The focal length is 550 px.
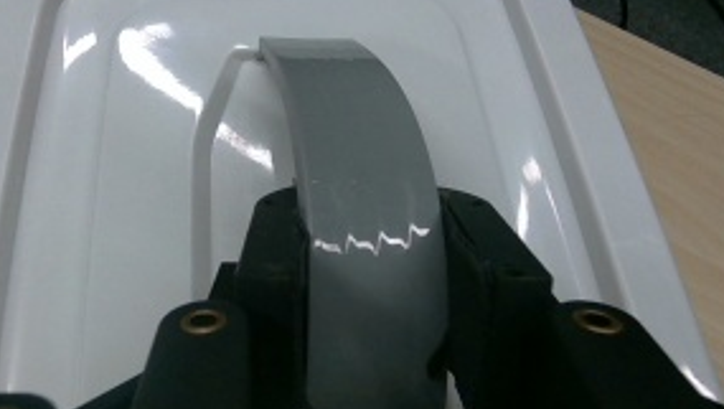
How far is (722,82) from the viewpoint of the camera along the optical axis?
33.7cm

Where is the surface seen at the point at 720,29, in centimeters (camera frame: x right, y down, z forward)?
(74.8, -36.8, 120.1)

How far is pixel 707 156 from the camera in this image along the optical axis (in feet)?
1.030

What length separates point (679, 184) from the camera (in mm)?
304

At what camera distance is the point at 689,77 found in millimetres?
336

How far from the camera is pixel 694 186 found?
305 mm

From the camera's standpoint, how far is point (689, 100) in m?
0.329

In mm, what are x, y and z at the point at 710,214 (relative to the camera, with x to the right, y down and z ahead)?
(179, 5, 298)

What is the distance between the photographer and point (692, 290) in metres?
0.277

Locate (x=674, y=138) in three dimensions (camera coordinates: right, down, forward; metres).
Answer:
(0.172, -0.037, 0.316)

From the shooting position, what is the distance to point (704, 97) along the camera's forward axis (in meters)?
0.331

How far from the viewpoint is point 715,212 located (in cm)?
30.0
